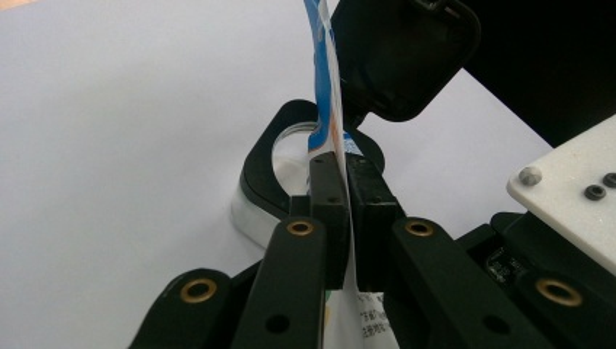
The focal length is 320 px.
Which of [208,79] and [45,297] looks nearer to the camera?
[45,297]

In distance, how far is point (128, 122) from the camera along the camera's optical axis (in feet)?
0.790

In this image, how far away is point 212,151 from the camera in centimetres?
25.2

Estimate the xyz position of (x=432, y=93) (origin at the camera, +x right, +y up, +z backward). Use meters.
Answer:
(0.070, 0.046, -0.177)

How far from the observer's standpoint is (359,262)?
0.083m

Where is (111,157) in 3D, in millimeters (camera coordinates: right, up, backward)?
(-142, 12, -226)

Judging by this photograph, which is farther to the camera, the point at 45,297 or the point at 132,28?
the point at 132,28

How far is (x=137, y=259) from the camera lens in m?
0.204

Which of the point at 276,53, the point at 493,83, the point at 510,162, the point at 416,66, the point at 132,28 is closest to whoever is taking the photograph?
the point at 416,66

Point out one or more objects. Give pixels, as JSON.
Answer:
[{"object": "pouch", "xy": [324, 87]}]

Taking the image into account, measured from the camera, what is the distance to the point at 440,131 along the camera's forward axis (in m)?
0.349

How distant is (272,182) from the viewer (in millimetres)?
167

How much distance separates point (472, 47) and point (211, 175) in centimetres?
19.1

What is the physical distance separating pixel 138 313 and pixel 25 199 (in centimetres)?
10.2

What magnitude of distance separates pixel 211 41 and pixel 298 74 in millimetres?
89

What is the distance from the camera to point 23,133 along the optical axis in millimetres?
214

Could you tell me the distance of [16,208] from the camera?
195 millimetres
